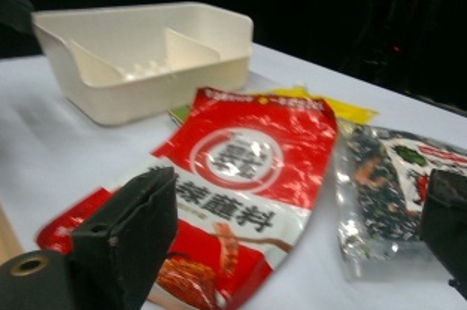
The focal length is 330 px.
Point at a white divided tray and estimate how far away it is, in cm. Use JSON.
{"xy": [133, 55], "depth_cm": 45.5}
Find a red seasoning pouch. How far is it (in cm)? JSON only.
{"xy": [248, 149], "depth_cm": 28.7}
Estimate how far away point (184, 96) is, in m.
0.39
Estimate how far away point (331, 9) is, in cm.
138.2
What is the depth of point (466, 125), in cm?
42.6
